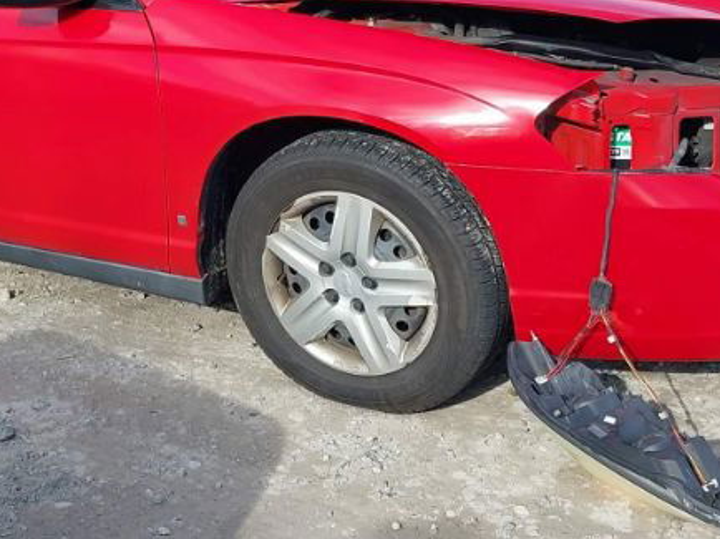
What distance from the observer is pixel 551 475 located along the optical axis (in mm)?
3563

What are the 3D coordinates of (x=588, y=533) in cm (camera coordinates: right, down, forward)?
(50, 59, 333)

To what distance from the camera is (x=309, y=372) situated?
3795 millimetres

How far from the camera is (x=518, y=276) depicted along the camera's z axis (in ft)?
11.6

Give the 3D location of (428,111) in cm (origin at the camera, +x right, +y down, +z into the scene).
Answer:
(17, -38, 344)

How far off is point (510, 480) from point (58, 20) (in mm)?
1723

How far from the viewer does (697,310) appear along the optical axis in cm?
350

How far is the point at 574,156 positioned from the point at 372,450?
91 cm

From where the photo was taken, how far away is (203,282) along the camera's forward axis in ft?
12.8

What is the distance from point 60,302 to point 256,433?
1.11 m

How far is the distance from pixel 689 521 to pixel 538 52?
1.16m

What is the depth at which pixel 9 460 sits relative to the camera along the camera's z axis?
3.66 metres

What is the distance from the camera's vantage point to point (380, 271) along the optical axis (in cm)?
360

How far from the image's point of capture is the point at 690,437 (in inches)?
142

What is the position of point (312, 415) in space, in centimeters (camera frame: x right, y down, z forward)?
(-13, 39, 382)

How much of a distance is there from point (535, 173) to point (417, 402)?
2.29 ft

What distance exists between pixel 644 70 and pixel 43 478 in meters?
1.84

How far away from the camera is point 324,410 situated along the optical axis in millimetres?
3838
